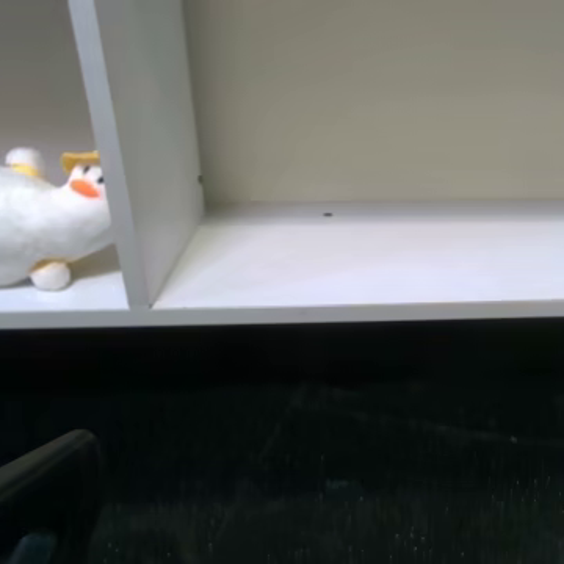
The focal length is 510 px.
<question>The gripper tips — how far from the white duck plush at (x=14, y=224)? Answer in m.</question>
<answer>about 0.296 meters</answer>
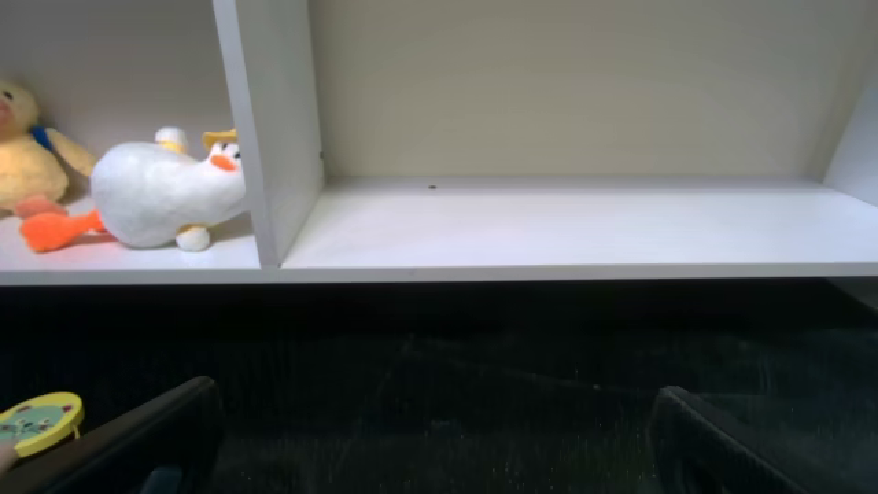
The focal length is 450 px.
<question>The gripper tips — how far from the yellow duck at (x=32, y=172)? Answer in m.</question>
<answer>about 0.444 meters</answer>
